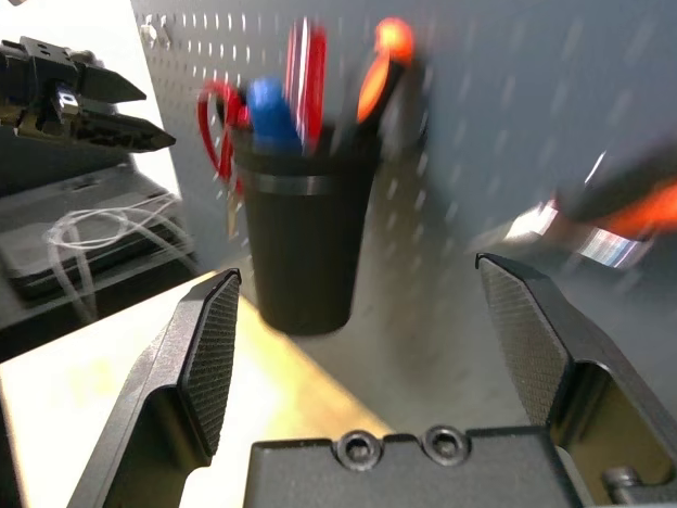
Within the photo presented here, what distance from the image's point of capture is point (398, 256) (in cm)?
29.1

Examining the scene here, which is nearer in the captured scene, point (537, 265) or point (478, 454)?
point (478, 454)

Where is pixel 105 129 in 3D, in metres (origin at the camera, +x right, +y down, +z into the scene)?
(-0.201, -0.108, 0.365)

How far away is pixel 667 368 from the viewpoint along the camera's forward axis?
0.185 meters

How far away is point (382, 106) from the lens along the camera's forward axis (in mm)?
212

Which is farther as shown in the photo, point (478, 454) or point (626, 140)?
point (626, 140)

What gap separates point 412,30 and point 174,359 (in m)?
0.201

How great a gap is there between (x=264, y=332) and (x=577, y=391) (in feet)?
1.509

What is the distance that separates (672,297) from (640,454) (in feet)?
0.449

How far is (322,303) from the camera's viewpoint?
22.9 cm

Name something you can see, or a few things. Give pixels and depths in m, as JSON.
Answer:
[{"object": "black cup", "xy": [304, 241], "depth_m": 0.208}]

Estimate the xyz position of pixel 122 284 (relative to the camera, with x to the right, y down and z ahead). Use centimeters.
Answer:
(-38.8, 5.6, 75.9)

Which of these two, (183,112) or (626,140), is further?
(183,112)

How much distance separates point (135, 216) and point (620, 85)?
836mm

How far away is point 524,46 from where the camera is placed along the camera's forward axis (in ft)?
0.585

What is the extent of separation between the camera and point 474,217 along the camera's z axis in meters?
0.231

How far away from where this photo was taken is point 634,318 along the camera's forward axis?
18.7cm

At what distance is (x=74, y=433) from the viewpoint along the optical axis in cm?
40.4
